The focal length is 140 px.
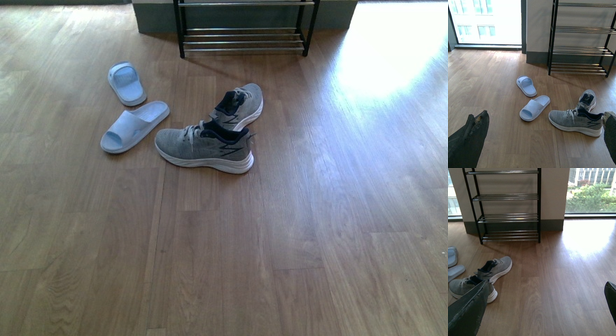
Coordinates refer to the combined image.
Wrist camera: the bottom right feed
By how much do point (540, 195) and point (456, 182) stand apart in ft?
2.203

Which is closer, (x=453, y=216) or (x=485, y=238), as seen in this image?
(x=485, y=238)

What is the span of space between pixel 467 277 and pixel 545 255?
518 millimetres

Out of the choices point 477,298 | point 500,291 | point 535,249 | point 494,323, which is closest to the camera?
point 477,298

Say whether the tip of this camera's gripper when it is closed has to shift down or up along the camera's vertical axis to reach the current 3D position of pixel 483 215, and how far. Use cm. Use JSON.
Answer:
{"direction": "up", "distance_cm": 35.0}

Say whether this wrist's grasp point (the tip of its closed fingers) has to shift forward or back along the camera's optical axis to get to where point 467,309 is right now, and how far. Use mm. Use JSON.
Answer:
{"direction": "back", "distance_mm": 28}

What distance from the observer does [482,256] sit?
98.3 cm

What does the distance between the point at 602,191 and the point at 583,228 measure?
0.594m

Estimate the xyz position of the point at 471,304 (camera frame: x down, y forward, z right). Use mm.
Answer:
(29, 76, -33)

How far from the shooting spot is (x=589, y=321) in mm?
581

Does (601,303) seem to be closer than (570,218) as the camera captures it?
Yes

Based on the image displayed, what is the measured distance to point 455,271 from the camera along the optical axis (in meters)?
0.830

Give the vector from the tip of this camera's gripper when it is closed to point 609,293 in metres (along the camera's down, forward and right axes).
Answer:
(0.004, -0.010, 0.041)

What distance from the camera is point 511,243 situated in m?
1.124

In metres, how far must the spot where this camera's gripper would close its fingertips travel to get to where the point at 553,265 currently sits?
0.803

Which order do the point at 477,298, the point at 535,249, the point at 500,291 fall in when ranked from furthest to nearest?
the point at 535,249, the point at 500,291, the point at 477,298

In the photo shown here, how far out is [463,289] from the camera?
65.4 cm

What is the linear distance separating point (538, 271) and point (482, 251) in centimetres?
46.1

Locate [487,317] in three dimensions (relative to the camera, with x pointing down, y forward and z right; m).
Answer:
(0.288, 0.611, -0.196)

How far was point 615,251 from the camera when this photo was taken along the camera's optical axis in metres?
1.020

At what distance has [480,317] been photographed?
86mm

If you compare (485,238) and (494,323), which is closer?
(494,323)

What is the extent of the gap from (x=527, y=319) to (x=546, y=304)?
0.109 m

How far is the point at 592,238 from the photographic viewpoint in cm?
118.9

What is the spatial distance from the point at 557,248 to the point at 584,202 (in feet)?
3.032

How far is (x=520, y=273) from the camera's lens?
2.733 ft

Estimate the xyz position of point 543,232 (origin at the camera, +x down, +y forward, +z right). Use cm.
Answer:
(-17.9, 128.7, 10.5)
